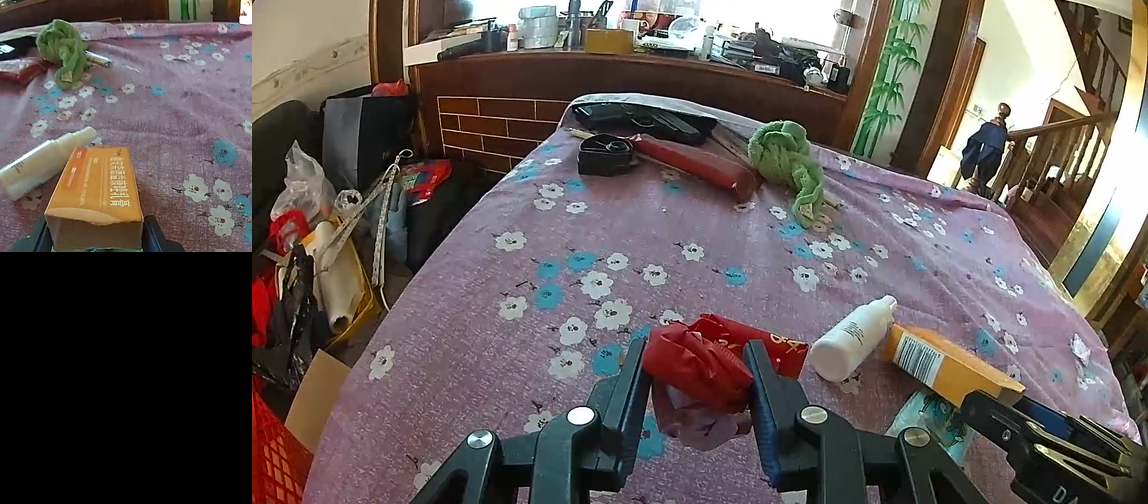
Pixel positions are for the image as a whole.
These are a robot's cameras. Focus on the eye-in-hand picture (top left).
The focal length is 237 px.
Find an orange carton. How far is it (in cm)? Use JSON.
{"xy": [100, 186], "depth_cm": 13.0}
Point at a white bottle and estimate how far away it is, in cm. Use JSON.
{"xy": [42, 163], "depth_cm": 19.5}
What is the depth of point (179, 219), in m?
0.169
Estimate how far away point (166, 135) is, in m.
0.228
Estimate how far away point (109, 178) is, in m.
0.139
